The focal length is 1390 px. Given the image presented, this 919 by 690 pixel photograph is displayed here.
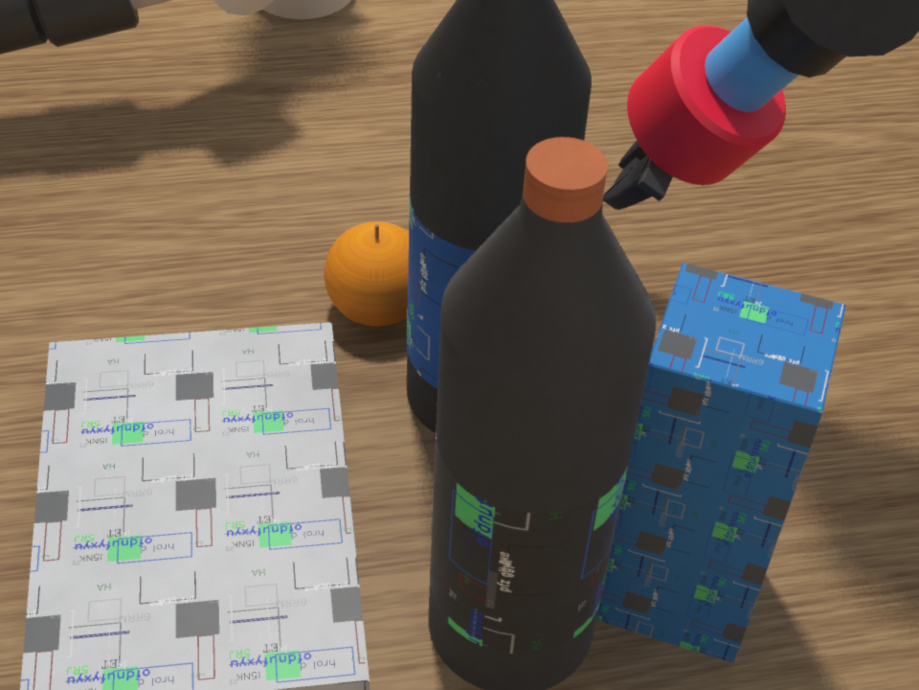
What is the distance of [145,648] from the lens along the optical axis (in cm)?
69.3

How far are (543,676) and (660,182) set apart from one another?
0.28m

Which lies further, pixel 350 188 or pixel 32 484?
pixel 350 188

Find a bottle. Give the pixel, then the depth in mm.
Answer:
(534,428), 555 mm

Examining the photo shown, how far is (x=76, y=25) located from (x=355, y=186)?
21.4 centimetres

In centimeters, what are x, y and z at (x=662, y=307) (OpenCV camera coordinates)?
(13.2, -2.5, 90.3)

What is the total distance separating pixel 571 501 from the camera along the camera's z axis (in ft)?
1.95

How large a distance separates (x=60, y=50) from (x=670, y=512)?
654 mm

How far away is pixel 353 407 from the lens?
0.83 m

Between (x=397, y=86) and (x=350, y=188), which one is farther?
(x=397, y=86)

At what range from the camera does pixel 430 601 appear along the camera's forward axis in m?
0.71

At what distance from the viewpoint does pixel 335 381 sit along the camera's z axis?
818mm

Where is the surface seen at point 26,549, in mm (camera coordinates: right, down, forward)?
(-235, 111, 756)

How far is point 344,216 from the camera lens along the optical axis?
95.2cm

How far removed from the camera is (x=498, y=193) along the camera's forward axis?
67.7 cm

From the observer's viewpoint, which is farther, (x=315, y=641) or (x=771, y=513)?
(x=315, y=641)

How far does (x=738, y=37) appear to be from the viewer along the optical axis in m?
0.73

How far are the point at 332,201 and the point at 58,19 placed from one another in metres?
0.21
